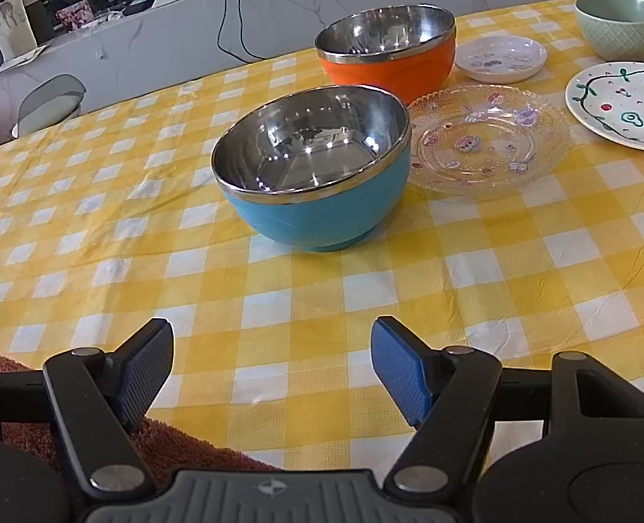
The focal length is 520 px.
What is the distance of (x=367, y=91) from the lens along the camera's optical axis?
33.5 cm

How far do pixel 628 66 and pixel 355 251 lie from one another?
0.317 meters

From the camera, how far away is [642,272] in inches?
10.04

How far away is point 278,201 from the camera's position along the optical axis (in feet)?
0.900

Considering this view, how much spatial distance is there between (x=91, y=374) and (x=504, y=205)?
0.952ft

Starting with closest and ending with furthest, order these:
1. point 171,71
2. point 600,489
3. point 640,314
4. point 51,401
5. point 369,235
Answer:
point 600,489, point 51,401, point 640,314, point 369,235, point 171,71

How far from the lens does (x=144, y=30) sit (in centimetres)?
161.5

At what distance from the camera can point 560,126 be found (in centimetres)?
36.0

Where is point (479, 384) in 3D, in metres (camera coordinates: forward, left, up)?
(0.091, -0.029, -0.023)

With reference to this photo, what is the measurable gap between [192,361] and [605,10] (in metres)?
0.504

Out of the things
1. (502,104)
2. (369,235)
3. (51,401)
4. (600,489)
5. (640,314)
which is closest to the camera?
(600,489)

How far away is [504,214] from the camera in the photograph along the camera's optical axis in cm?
31.9

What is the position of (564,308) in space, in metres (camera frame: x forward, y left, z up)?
(0.255, -0.130, -0.027)

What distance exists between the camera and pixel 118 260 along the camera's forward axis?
378 mm

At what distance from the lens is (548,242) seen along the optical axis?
11.47 inches

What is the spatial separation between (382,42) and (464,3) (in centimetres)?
140.6

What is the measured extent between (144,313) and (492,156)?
269 mm

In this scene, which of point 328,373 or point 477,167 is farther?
point 477,167

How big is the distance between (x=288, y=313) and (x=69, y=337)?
158 millimetres

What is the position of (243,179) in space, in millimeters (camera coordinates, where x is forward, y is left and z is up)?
(326, 50, 52)

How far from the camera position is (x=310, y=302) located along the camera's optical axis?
305 millimetres

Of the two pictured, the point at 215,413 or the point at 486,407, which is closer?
the point at 486,407
